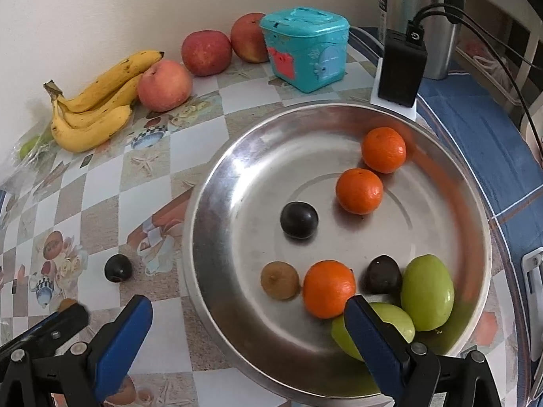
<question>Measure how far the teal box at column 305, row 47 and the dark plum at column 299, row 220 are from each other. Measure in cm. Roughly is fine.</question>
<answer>17 cm.</answer>
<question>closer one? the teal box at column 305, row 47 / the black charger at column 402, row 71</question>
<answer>The black charger.</answer>
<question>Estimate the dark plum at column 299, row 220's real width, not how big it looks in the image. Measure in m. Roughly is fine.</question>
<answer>0.03 m.</answer>
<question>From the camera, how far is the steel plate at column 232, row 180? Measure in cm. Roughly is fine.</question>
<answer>20 cm.</answer>
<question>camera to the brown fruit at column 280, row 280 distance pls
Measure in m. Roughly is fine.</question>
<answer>0.15 m.</answer>
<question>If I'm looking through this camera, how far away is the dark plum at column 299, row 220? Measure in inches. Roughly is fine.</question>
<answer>6 in.</answer>
